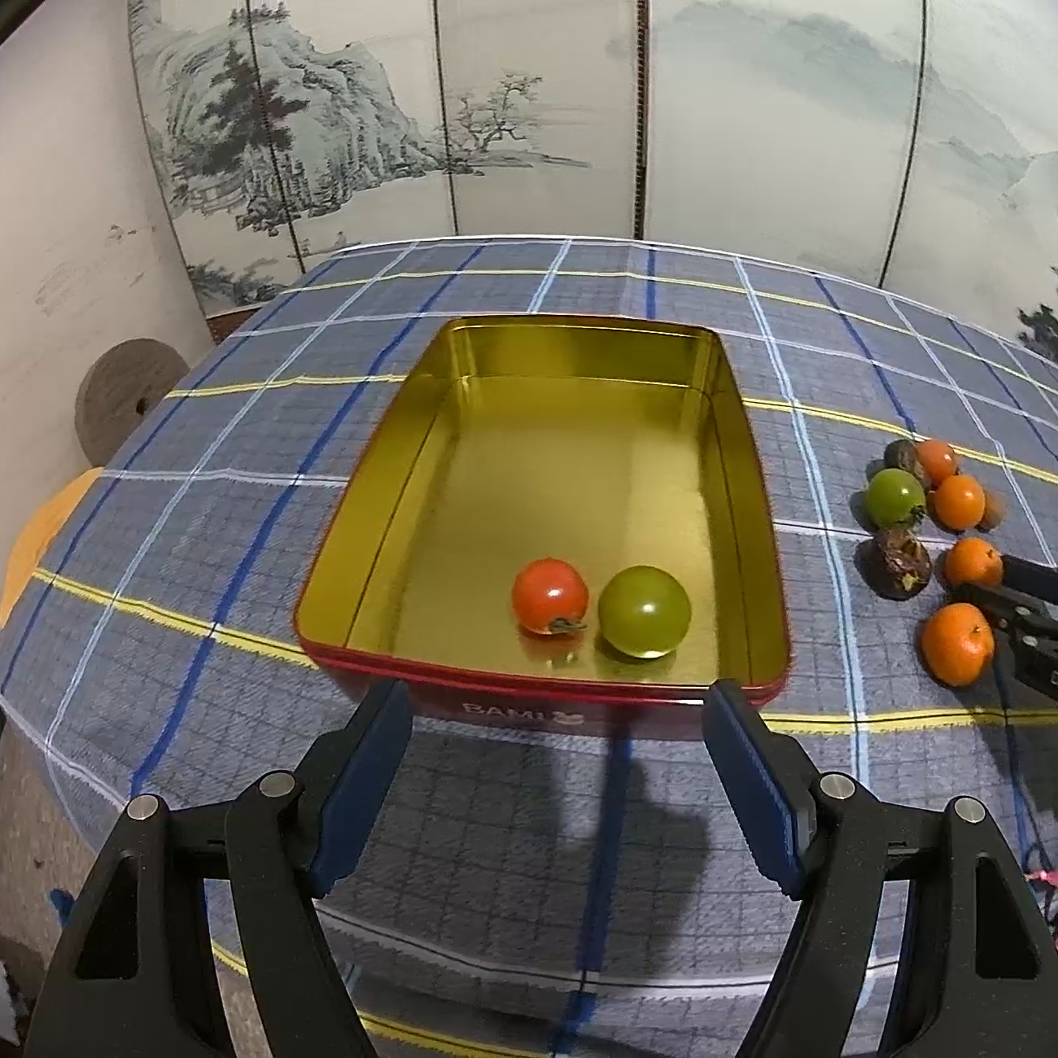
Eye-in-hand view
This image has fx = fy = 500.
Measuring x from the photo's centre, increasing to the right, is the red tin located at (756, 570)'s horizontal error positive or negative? positive
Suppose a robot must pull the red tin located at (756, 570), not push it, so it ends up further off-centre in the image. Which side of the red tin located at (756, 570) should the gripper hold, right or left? right
